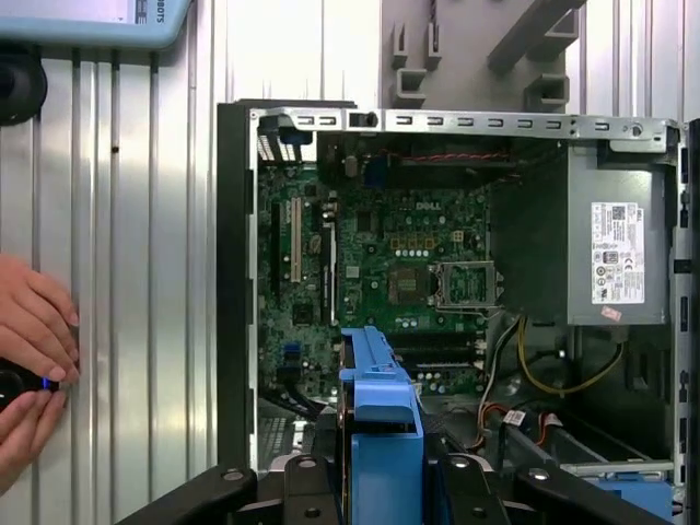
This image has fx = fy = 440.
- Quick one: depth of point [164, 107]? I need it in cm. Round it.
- 46 cm.
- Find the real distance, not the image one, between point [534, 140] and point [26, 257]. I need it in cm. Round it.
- 50 cm.
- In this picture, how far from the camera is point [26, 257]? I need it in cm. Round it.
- 45 cm.
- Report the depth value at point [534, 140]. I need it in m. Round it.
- 0.32 m.
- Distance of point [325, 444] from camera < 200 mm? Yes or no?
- Yes.
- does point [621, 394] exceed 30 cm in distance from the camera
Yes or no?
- Yes.
